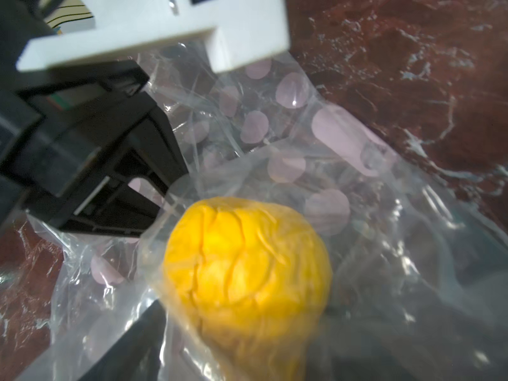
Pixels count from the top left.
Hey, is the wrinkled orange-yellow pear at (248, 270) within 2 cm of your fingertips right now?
No
